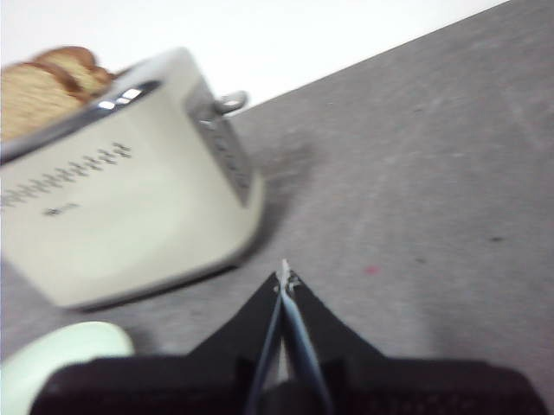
Counting only the direction the gripper points, the bread at column 75, row 60 is ahead of the jaw tips by 0.255 metres.
Counting only the direction the gripper points, the toaster at column 133, row 198 is ahead of the jaw tips by 0.184 metres.
With respect to the gripper tips, the lateral displacement of the bread at column 75, row 60 is 0.183 metres left.
The toaster at column 133, row 198 is positioned to the gripper's left.
Measured in the wrist cam image, the bread at column 75, row 60's vertical distance from the end effector's aim line is 0.068 metres up.
